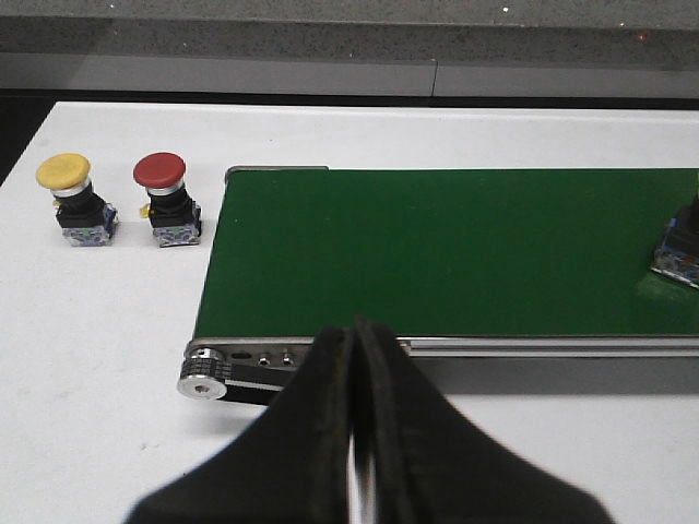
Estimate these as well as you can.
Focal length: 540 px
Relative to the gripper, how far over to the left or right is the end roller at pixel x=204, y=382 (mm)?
78 millimeters to the left
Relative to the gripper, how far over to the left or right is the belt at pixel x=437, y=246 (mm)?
63 millimeters to the right
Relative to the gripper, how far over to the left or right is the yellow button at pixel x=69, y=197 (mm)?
208 millimeters to the left
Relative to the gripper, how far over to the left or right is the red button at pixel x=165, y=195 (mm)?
136 millimeters to the left
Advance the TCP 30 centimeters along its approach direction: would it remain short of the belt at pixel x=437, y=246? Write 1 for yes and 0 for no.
0
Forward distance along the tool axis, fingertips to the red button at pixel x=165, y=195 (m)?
around 0.301 meters
